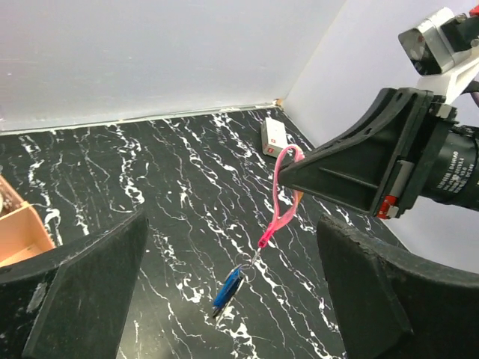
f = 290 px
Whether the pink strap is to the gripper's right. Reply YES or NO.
YES.
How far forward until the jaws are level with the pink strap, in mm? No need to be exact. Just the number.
68
